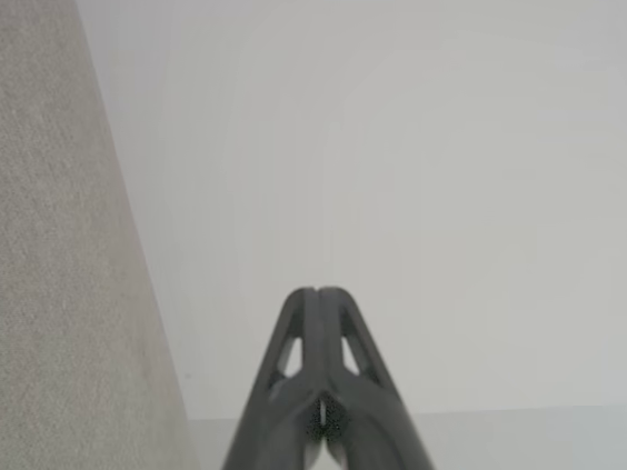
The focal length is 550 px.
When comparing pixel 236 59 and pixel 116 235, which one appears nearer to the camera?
pixel 116 235

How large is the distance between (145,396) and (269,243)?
25.7cm

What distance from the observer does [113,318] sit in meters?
0.373

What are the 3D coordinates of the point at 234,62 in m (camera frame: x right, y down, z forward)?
(-0.080, -0.169, 0.527)

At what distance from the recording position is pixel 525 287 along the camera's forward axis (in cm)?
65.7

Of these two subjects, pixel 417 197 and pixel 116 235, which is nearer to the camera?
pixel 116 235

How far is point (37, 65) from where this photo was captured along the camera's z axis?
0.283 metres

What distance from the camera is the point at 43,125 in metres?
0.285

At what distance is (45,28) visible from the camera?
29.8 cm

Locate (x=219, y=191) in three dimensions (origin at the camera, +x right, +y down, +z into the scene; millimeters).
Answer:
(-108, -49, 610)

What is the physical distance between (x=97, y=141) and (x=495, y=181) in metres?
0.399

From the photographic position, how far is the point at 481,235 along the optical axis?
0.619 m

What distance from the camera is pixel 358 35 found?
507 mm

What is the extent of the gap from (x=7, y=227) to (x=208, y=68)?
330mm

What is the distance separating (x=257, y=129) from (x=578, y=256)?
1.273 ft

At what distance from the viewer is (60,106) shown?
310mm

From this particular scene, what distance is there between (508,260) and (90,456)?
1.601ft

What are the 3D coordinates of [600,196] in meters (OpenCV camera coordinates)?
(0.293, -0.040, 0.555)

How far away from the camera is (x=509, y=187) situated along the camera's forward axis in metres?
0.581

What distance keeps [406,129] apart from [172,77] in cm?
24.1
